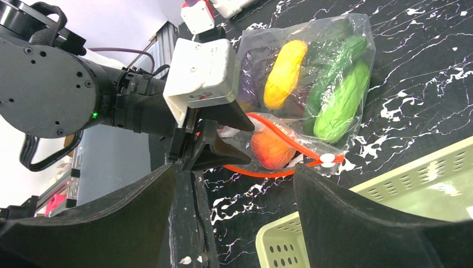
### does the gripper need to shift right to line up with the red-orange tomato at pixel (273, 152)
yes

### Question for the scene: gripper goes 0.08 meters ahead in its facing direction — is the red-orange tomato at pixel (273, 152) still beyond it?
yes

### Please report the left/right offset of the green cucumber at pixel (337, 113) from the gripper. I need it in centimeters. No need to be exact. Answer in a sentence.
The lateral shift required before the jaws line up with the green cucumber at pixel (337, 113) is 13 centimeters to the right.

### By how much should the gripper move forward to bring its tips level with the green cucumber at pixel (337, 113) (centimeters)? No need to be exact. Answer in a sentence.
The axial distance from the jaws to the green cucumber at pixel (337, 113) is 14 centimeters.

